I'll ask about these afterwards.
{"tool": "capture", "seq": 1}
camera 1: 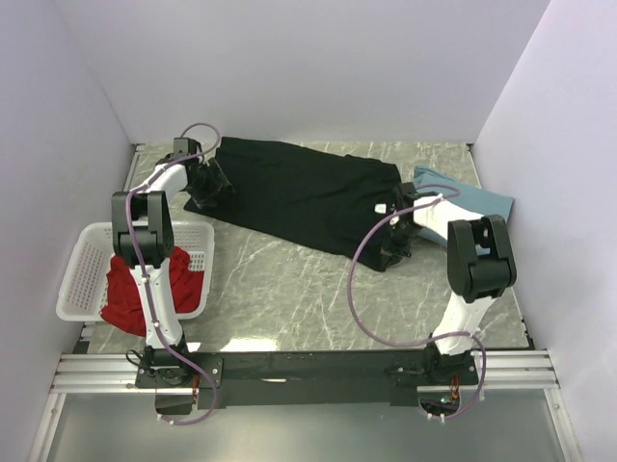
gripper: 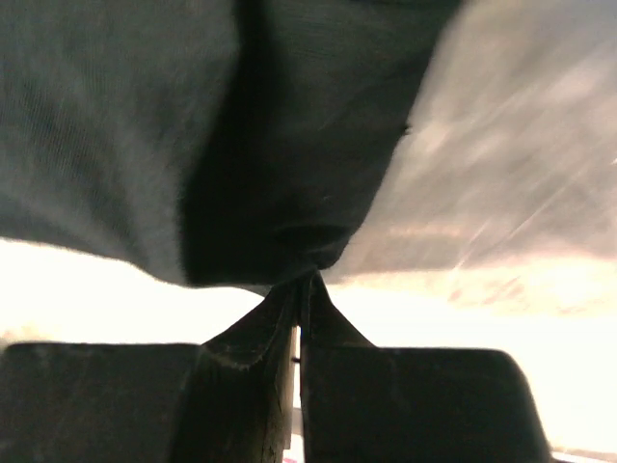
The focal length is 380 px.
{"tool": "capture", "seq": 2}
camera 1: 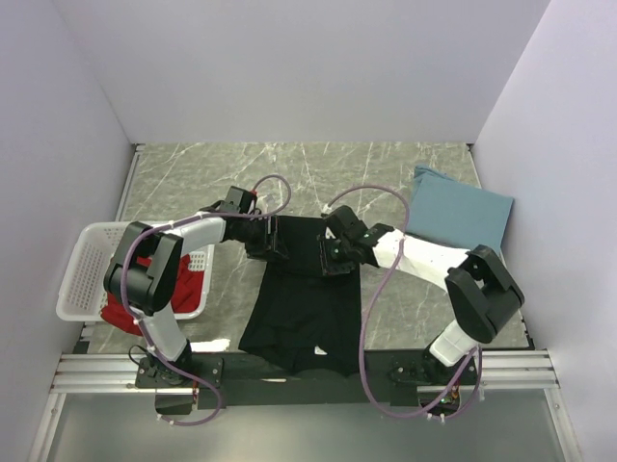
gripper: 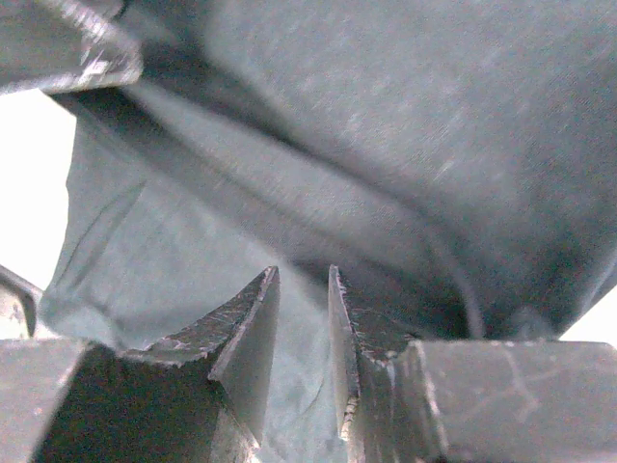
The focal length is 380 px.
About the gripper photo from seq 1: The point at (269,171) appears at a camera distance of 4.7 inches.
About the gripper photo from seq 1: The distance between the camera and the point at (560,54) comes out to 2.8 inches.
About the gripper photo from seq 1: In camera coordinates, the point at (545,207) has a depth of 3.9 inches.
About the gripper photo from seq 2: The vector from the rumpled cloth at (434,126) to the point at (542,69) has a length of 1.4 inches.
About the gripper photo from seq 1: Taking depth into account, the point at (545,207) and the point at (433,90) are 1.8 inches apart.
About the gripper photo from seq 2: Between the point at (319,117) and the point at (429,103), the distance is 1.7 inches.
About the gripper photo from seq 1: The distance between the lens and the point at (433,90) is 3.2 inches.
